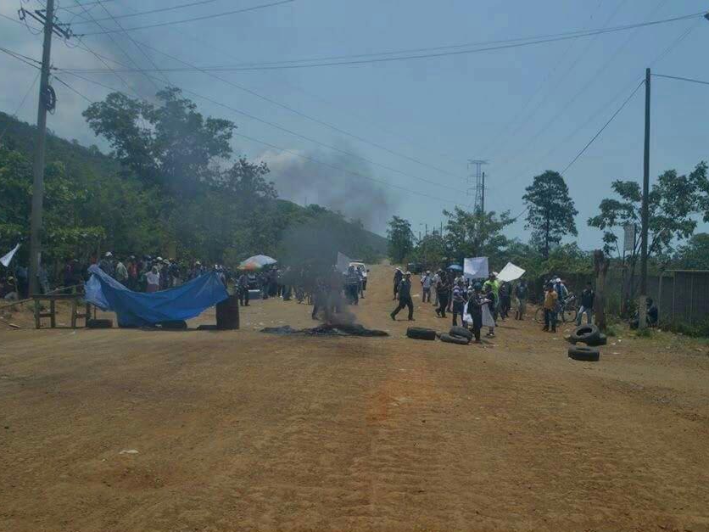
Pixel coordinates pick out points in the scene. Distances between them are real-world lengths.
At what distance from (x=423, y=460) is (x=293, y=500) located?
1693mm

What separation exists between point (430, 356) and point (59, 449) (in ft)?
28.5

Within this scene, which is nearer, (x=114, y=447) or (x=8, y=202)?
(x=114, y=447)

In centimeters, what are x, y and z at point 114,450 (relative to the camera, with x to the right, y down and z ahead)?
(-241, 185, 715)

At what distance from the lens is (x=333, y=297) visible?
21790 mm

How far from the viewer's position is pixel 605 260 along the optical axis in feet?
77.0

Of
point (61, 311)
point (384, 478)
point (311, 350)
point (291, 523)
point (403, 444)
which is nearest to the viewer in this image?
point (291, 523)

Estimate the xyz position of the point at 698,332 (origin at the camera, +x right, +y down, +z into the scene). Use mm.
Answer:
(10343, 1991, 21607)

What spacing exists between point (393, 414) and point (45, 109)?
764 inches

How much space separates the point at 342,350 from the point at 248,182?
36.2 m

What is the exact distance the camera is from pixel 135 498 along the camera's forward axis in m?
5.84

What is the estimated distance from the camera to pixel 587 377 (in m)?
13.3

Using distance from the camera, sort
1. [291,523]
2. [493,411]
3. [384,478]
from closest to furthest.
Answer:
[291,523], [384,478], [493,411]

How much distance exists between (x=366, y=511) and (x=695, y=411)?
6.67 metres

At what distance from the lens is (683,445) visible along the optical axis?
8104 mm

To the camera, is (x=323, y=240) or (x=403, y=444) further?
(x=323, y=240)

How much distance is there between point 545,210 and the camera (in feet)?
204

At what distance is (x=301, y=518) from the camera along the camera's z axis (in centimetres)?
546

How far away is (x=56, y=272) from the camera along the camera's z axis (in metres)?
28.4

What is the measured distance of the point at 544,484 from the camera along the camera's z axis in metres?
6.49

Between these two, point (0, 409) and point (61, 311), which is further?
point (61, 311)

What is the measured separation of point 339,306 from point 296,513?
51.7 feet

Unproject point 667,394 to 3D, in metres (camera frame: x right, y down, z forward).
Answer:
(5.14, 2.10, 11.77)
